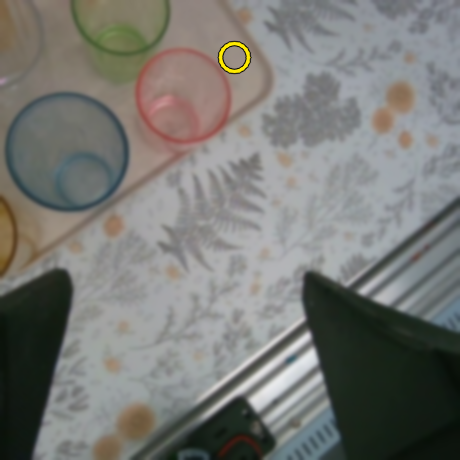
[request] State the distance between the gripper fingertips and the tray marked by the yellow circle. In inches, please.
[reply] Approx. 14.1 in.
